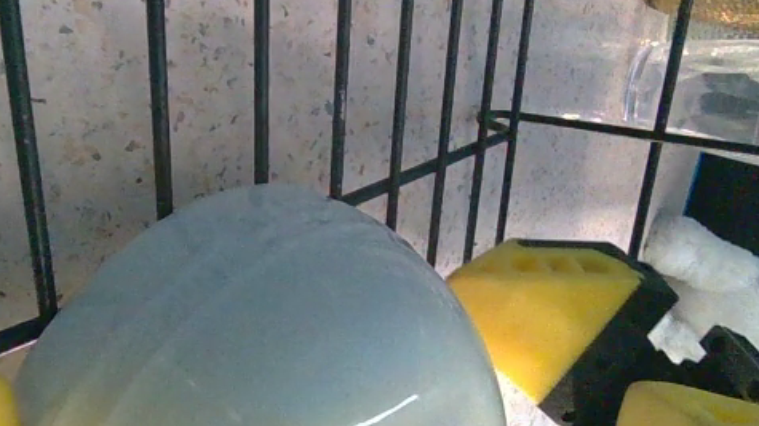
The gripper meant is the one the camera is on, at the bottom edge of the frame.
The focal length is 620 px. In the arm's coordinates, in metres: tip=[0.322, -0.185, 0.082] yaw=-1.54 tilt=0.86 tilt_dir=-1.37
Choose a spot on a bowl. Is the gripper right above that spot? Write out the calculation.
Bowl: at (258, 396)
Where the gripper would land: (313, 413)
Error right in the image ≈ -0.009 m
Error up in the image ≈ 0.006 m
Image right, in the arm's axes = (cos(yaw), sin(yaw)) = (cos(-1.54), sin(-1.54)) = (0.031, -1.000)
Image up, in the arm's axes = (-sin(yaw), cos(yaw)) = (1.000, 0.031)
Move = error right · image right + error up · image up = -0.009 · (0.031, -1.000) + 0.006 · (1.000, 0.031) = (0.006, 0.009) m
Target = tip + move = (0.322, -0.185) + (0.006, 0.009) = (0.328, -0.176) m
Distance to move = √(0.006² + 0.009²) = 0.011 m
Lined up (within 0.02 m)? 0.011 < 0.02, so yes
